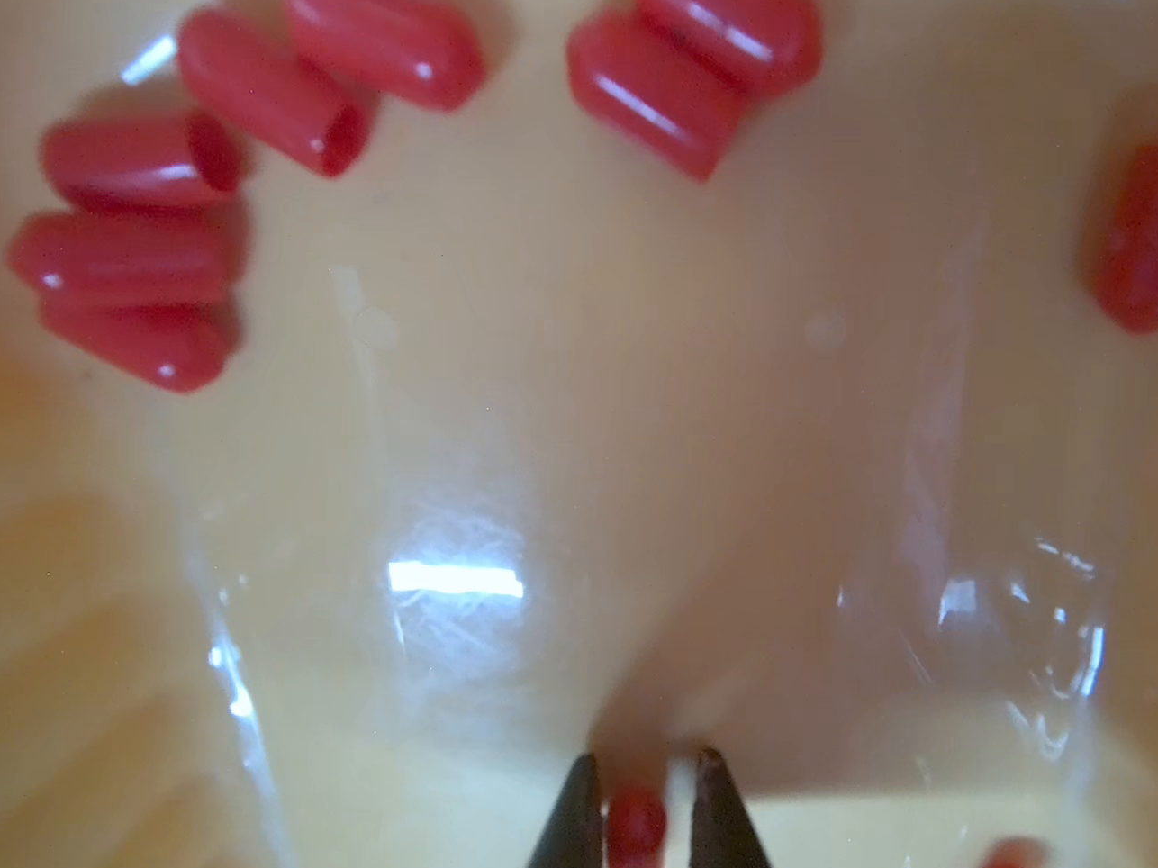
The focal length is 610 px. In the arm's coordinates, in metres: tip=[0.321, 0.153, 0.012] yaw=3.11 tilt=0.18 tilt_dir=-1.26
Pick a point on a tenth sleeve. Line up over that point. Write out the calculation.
Tenth sleeve: pixel (634, 837)
Going straight down, the gripper lands at: (647, 782)
Error right in the image ≈ -0.002 m
Error up in the image ≈ -0.007 m
Image right, in the arm's axes = (cos(yaw), sin(yaw)) = (cos(3.11), sin(3.11)) = (-1.000, 0.032)
Image up, in the arm's axes = (-sin(yaw), cos(yaw)) = (-0.032, -1.000)
Move = error right · image right + error up · image up = -0.002 · (-1.000, 0.032) + (-0.007) · (-0.032, -1.000) = (0.002, 0.007) m
Target = tip + move = (0.321, 0.153) + (0.002, 0.007) = (0.323, 0.160) m
Distance to move = √(0.002² + 0.007²) = 0.007 m
Lined up before moving (within 0.02 m)? 0.007 < 0.02, so yes
